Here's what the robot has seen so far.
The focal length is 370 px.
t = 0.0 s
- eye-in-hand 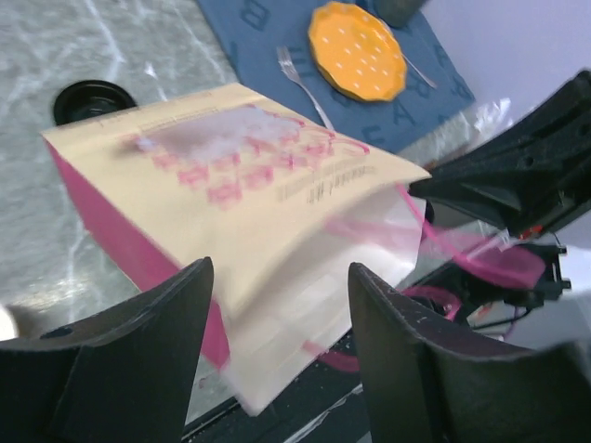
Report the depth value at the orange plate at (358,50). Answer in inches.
~25 inches
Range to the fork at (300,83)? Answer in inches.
~22 inches
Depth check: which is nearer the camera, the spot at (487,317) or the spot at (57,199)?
the spot at (57,199)
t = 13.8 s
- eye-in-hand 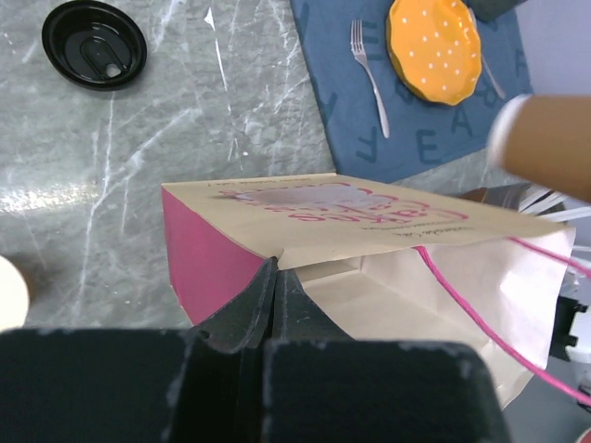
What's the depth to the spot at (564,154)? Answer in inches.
~10 inches
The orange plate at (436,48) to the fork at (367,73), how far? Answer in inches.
~6 inches
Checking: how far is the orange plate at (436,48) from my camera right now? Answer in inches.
~23 inches
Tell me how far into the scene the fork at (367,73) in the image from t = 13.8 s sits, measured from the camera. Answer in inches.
~20 inches
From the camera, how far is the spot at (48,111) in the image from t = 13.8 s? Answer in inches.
~14 inches
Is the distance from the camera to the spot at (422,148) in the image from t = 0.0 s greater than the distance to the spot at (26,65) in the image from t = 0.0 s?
yes
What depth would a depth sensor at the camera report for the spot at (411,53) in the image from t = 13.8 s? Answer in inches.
~22 inches
